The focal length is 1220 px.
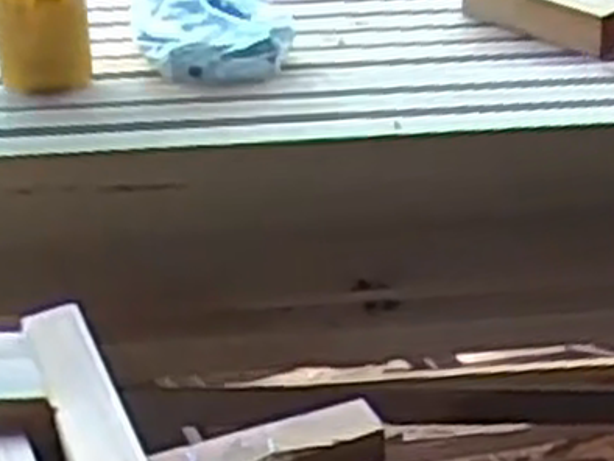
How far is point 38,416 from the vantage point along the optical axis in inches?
35.04

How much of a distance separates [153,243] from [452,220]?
279 millimetres

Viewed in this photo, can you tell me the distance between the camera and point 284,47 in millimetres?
1231

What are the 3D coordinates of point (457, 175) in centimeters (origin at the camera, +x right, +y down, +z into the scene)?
(13.8, -5.1, 111.9)

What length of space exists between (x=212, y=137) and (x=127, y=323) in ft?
0.619

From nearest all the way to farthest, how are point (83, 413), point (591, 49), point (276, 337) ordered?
point (83, 413) → point (276, 337) → point (591, 49)

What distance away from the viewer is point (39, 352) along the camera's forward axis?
3.059 ft

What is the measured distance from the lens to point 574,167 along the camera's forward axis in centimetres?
113.3

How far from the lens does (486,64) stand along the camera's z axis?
1.240 metres

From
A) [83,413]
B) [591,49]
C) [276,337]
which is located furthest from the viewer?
[591,49]

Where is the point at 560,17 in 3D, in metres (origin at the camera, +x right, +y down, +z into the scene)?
(0.279, -0.234, 1.329)

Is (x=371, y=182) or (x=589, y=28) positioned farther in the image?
(x=589, y=28)

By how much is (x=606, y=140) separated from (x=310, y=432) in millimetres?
427

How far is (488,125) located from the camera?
1142mm

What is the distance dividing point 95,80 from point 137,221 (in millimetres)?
171

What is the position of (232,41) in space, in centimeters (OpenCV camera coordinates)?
(-7.4, -18.8, 120.2)

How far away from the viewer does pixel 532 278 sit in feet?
3.660

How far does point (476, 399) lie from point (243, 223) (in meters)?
0.341

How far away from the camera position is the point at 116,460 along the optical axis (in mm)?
835

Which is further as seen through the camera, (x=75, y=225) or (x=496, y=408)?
(x=496, y=408)

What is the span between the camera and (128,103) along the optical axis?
3.833 ft

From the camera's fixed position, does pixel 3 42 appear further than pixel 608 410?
No

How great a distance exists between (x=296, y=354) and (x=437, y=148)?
22.8 cm
